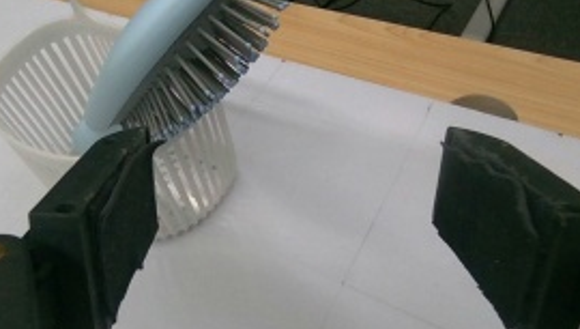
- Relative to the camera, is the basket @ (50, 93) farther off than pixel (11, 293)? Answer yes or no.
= Yes
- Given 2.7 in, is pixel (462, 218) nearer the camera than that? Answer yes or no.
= No
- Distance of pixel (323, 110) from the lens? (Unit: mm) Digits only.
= 337
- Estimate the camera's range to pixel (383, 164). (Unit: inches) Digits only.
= 11.9
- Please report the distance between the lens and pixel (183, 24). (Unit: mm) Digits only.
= 140
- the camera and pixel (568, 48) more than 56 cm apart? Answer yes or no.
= Yes
